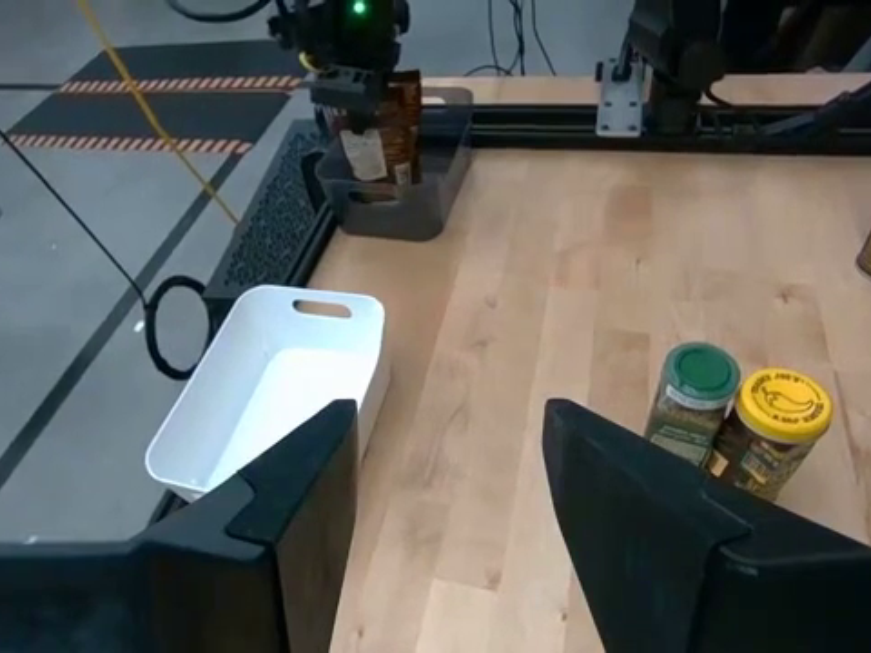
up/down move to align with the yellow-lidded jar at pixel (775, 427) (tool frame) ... Down 11 centimetres.
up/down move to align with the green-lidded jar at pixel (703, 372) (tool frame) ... Down 10 centimetres.
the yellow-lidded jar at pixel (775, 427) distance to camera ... 34 centimetres.
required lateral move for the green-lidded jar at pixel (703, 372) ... Right.
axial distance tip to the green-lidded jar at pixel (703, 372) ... 24 centimetres.
